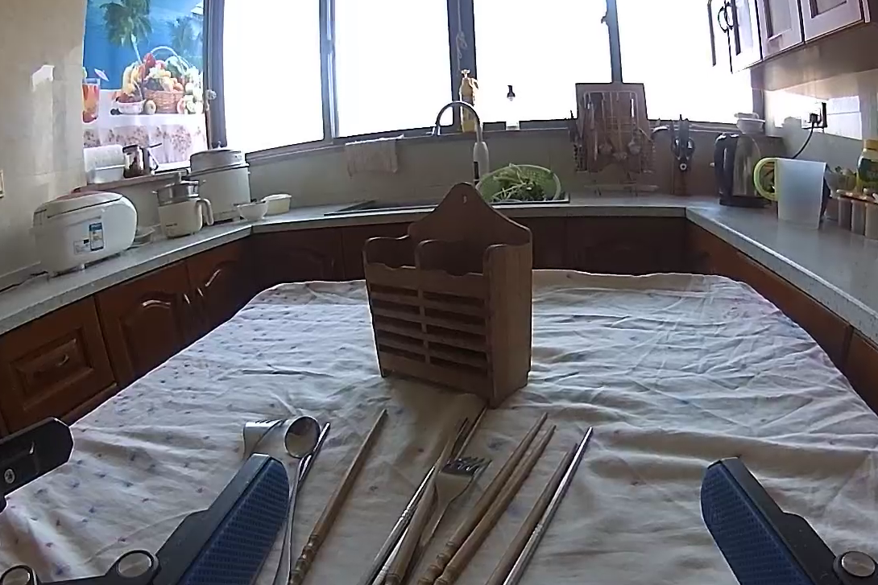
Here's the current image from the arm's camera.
Quick one: is the slatted wooden holder under 10 cm wide?
Options: No | Yes
Answer:
No
